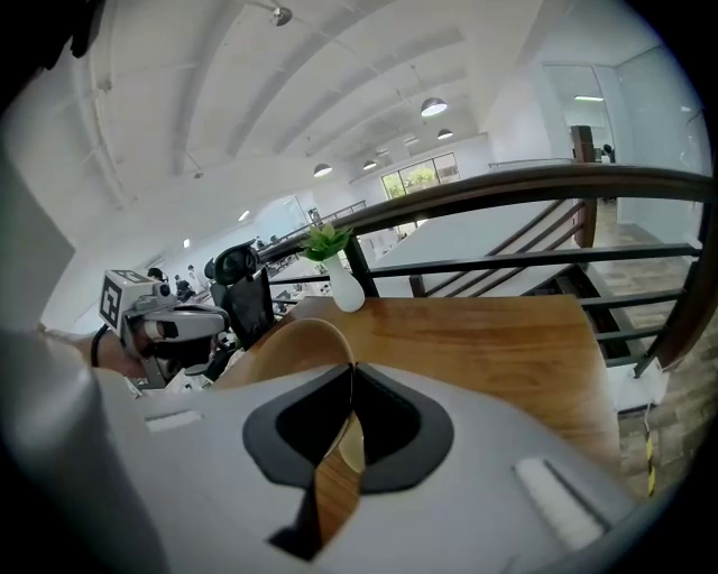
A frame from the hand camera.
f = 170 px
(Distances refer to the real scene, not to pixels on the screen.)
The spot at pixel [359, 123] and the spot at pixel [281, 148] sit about 2.4 meters from each other.
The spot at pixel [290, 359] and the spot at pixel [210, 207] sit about 5.3 meters from each other.
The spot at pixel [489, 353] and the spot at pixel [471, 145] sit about 7.2 meters from each other.
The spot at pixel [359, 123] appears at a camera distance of 4.0 meters.
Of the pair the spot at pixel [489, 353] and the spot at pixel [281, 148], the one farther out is the spot at pixel [281, 148].
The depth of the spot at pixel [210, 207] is 3.4 meters.
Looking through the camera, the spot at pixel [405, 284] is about 2.4 meters away.
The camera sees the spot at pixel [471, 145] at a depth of 4.1 meters.
